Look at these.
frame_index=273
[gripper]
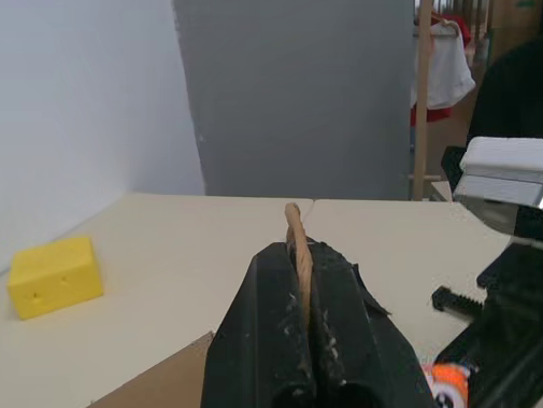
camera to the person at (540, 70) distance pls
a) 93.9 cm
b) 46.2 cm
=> a)
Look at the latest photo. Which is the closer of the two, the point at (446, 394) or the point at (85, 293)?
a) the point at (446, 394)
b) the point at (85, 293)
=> a)
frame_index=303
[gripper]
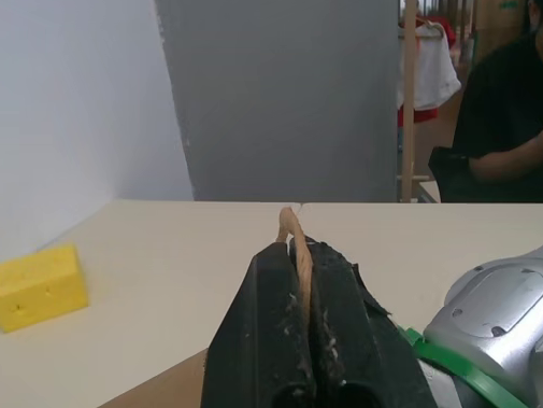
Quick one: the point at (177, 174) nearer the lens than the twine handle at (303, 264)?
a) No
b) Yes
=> a)
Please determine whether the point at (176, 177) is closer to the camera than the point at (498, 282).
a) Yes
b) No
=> b)
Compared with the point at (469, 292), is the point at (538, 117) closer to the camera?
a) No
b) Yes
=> a)
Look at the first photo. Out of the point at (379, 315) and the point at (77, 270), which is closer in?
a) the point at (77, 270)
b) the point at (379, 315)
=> b)
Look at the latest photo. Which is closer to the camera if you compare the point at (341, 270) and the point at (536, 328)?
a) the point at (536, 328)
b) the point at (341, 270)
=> b)
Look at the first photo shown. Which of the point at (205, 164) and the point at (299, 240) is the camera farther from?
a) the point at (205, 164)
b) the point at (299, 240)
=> a)
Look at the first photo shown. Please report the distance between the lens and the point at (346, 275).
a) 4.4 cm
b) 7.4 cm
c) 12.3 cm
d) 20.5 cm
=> b)
